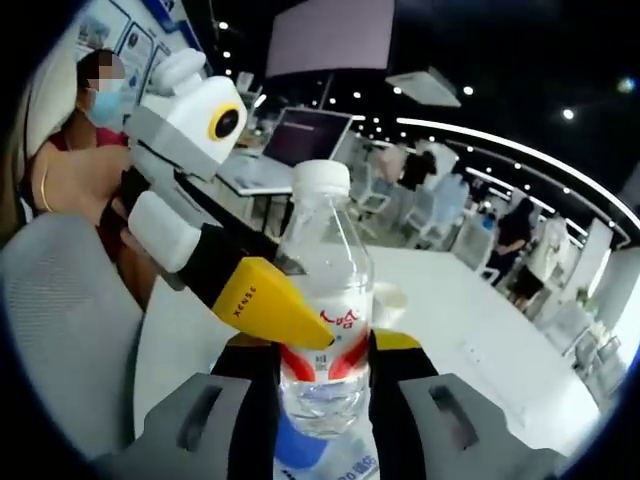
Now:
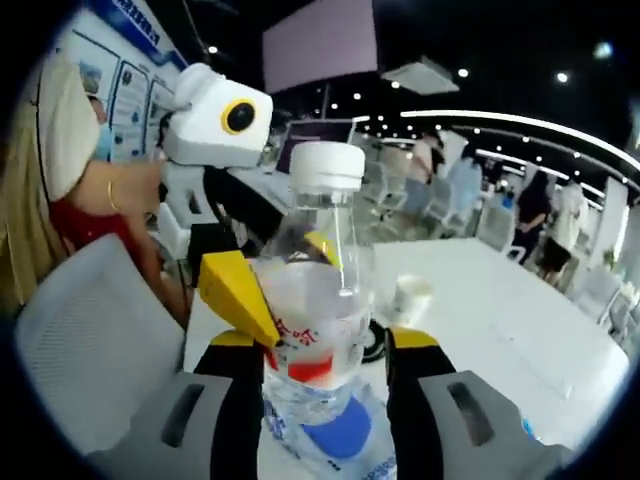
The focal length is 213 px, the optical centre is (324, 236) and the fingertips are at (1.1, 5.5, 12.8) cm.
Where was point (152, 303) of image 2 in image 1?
[121, 291]
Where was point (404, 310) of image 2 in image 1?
[375, 319]
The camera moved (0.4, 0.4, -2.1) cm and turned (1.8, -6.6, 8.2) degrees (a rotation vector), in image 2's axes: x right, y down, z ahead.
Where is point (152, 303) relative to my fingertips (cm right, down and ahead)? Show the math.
Match in image 1: (121, 291)
Lens distortion: too large to triangulate
Estimated depth ≈ 21.3 cm
Right of the camera ≈ -24.0 cm
Down from the camera ≈ 9.4 cm
From the fingertips = (right, down, depth) − fingertips = (-24.0, 9.4, 21.3) − (1.1, 5.5, 12.8) = (-25.1, 3.9, 8.5) cm
Is that point where the fingertips would close? no
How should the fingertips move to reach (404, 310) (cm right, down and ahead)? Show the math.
Match in image 1: (375, 319)
Lens distortion: too large to triangulate
Estimated depth ≈ 32.9 cm
Right of the camera ≈ 13.7 cm
Down from the camera ≈ 12.7 cm
From the fingertips = (right, down, depth) − fingertips = (13.7, 12.7, 32.9) − (1.1, 5.5, 12.8) = (12.6, 7.2, 20.1) cm
Is that point where the fingertips would close? no
